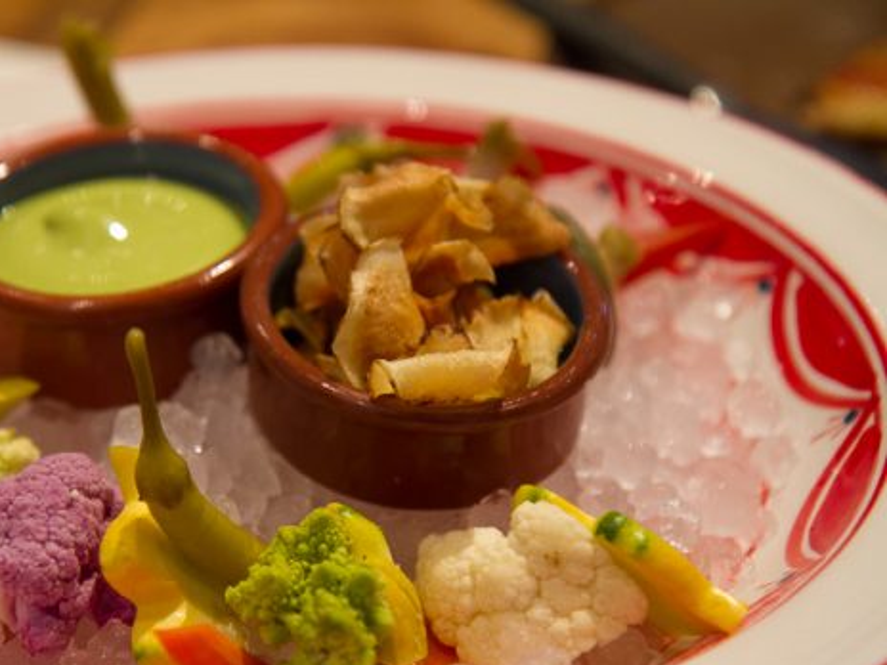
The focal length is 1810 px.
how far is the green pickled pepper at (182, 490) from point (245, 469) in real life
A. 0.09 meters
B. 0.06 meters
B
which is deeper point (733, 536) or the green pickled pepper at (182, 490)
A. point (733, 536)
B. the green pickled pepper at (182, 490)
A
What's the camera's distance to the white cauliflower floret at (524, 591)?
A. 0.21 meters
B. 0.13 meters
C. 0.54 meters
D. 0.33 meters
D
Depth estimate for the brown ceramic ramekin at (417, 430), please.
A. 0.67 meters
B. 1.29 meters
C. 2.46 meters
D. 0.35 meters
D
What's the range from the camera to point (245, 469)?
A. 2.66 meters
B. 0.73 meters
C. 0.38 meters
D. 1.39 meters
C
